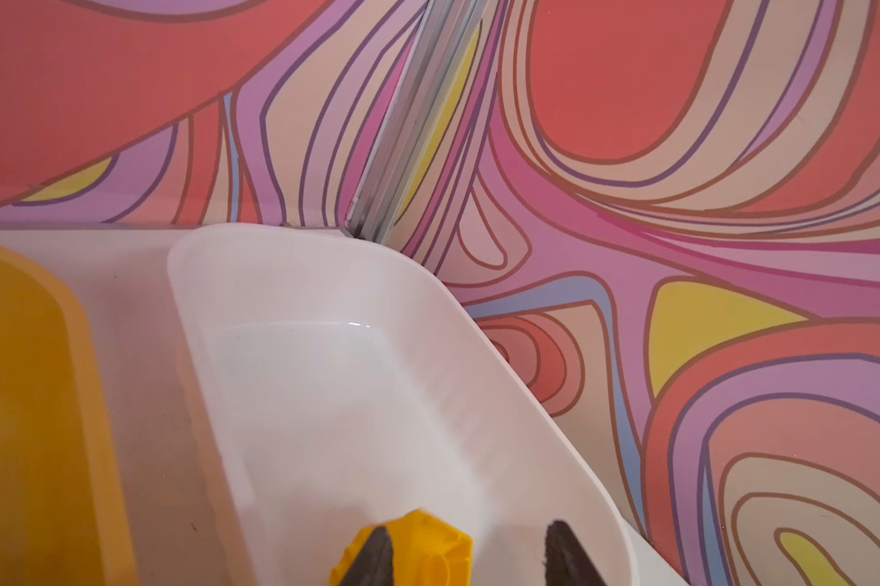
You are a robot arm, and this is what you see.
The distance from the camera to the yellow-orange container @ (12, 543) comes out to 5.1 inches.
For the fingers to line up with the white container @ (363, 410), the hand should shift 2.4 inches left.
From the hand's current position, the yellow-orange container @ (12, 543) is to the left.
The forward offset of the white container @ (363, 410) from the gripper's fingertips along the approach axis is 5.6 inches.
